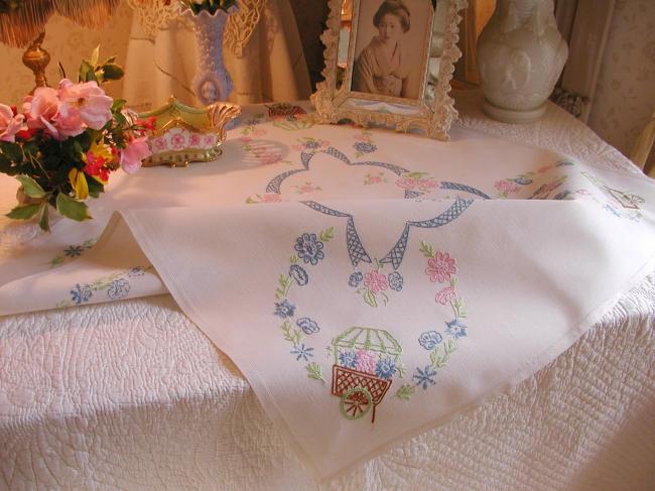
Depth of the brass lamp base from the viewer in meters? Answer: 1.61 meters
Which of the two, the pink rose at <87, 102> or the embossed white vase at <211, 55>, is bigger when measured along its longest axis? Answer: the embossed white vase
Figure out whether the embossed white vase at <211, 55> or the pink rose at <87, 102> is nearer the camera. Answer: the pink rose
